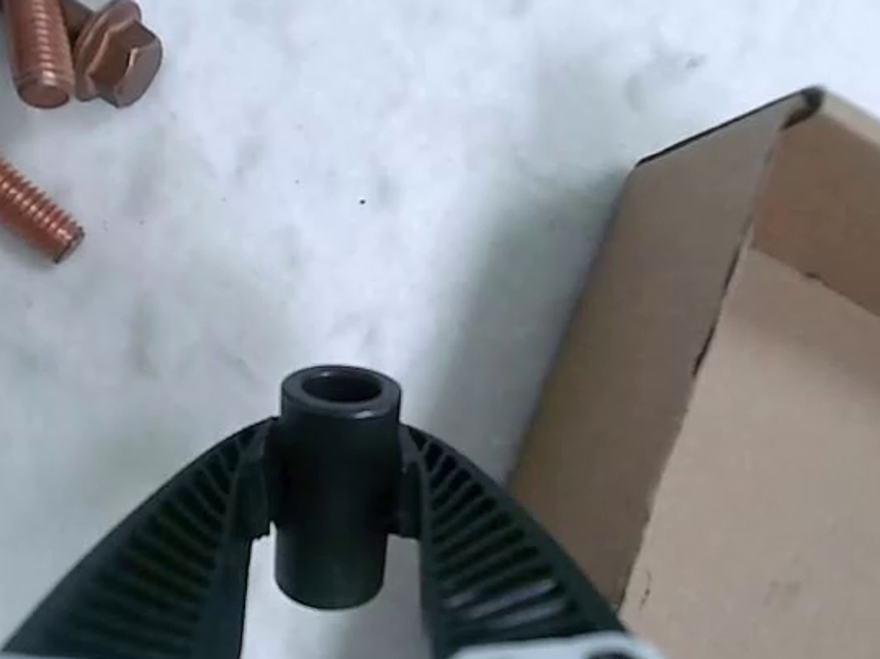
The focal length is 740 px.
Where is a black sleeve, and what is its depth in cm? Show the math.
Pixel: (337, 478)
Edge pixels: (334, 365), (334, 609)
Size in the image = 609 - 365 = 244 px
True size ≈ 4.2 cm
Depth = focal length × true size / size in the image = 740 × 4.2 / 244 = 12.7 cm
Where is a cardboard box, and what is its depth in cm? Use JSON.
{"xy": [602, 401], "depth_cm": 15.8}
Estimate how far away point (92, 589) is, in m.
0.09
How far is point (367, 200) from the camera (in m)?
0.17
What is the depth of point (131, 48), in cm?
14.5
